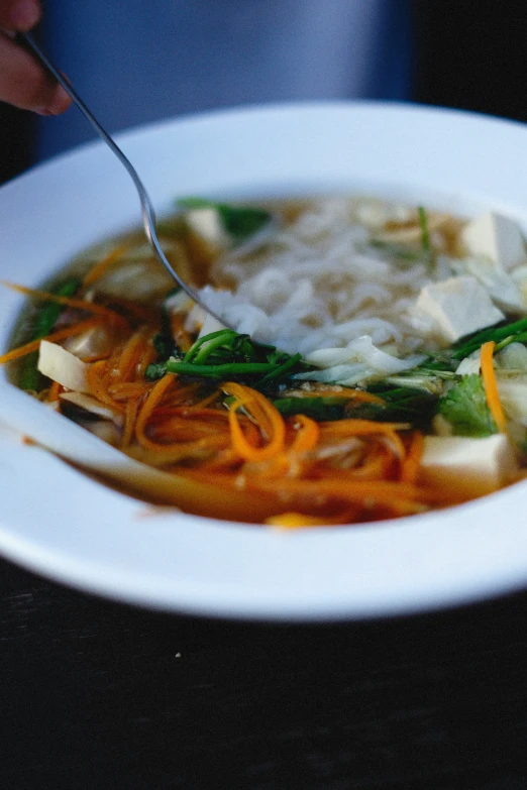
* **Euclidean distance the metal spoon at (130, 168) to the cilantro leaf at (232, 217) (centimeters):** 8.5
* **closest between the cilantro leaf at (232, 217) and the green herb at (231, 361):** green herb
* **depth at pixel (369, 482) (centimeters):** 35.2
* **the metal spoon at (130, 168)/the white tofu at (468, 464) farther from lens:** metal spoon
